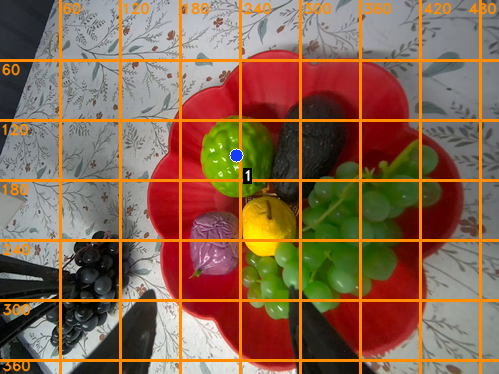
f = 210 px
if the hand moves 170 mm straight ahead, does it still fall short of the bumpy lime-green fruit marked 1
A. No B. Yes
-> A.
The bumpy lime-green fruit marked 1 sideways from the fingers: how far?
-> Right 13 mm.
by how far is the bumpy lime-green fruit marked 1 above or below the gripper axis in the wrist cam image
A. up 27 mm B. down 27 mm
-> A.
